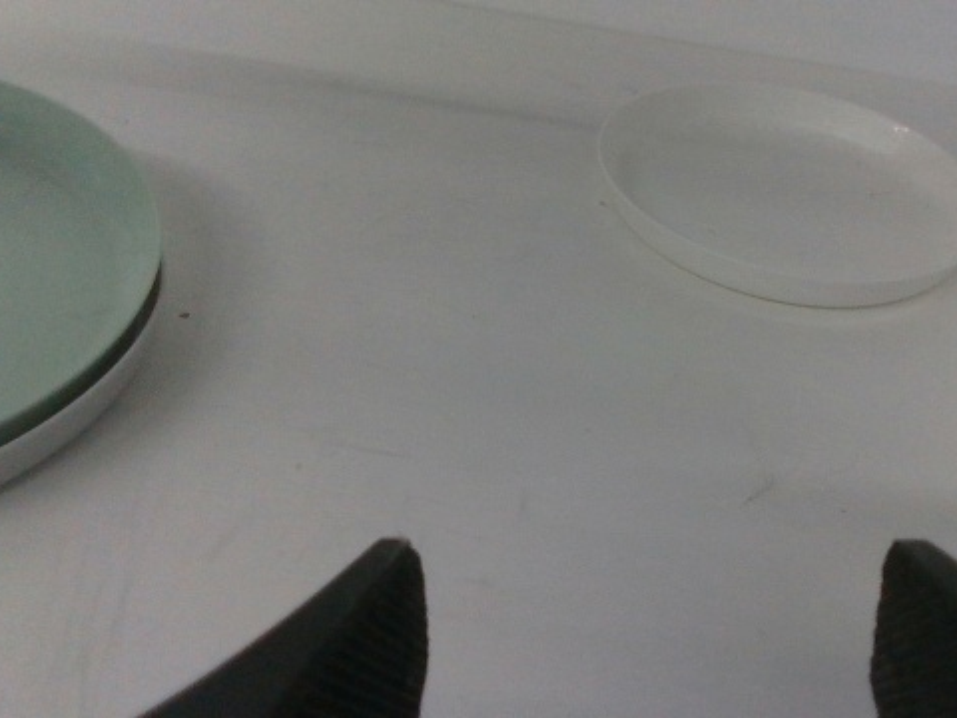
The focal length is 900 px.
How far away from the viewer does the grey bowl at column 52, row 431 sit (cm)? Just the number.
Answer: 26.0
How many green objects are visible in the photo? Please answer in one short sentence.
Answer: There is one green object visible.
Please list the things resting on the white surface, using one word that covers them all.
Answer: Dishes
Lateral shift needed to align the end effector with the grey bowl at column 52, row 431 (cm)?
Answer: left: 16.6
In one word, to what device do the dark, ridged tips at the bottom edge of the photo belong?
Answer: Gripper
